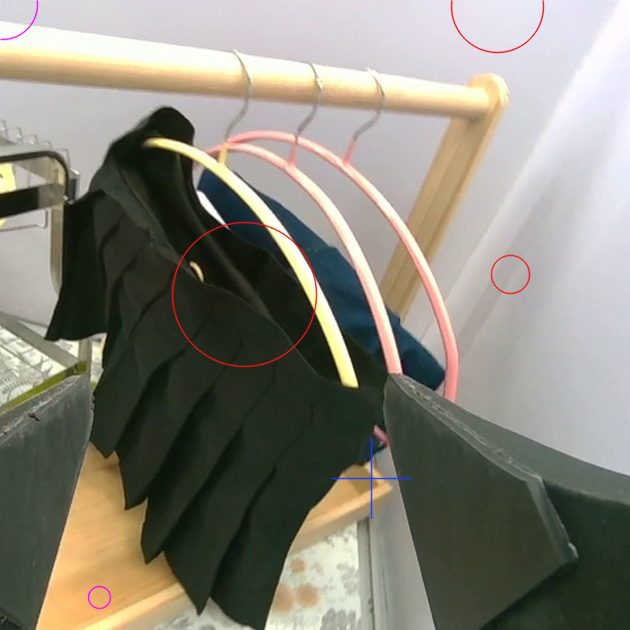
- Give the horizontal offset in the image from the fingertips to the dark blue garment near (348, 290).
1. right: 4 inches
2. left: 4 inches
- 1. right: 4 inches
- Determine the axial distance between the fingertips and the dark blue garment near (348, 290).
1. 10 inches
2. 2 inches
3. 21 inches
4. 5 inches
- 1. 10 inches
